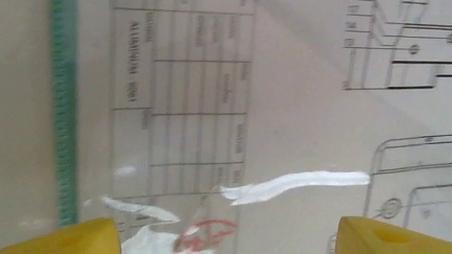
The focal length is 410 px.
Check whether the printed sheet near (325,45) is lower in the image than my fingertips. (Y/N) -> N
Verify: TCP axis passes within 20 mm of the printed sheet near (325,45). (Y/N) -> N
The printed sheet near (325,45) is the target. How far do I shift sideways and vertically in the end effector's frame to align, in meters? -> 0.030 to the right / 0.029 up
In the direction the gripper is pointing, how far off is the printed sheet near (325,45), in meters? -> 0.049
